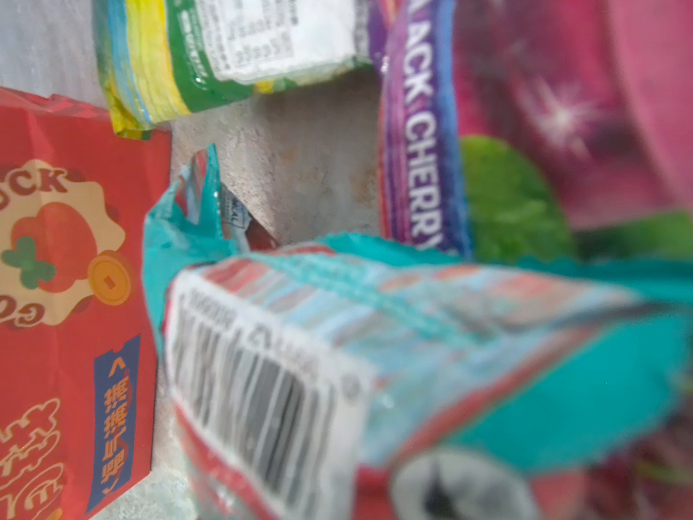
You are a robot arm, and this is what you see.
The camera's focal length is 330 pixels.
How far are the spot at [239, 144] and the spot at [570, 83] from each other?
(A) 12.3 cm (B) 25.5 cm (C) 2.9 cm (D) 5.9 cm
(A)
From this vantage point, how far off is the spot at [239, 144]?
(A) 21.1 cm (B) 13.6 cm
(B)
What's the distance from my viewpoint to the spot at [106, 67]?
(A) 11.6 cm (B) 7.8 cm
(A)
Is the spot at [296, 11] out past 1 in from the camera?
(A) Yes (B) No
(A)
